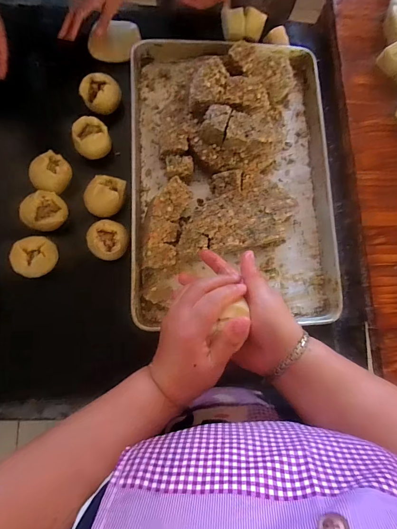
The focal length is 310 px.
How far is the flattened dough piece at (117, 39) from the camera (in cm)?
70.8
